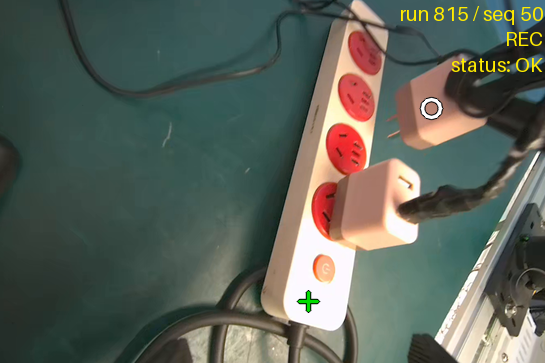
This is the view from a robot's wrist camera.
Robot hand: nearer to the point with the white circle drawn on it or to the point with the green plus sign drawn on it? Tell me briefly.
The point with the green plus sign drawn on it is closer.
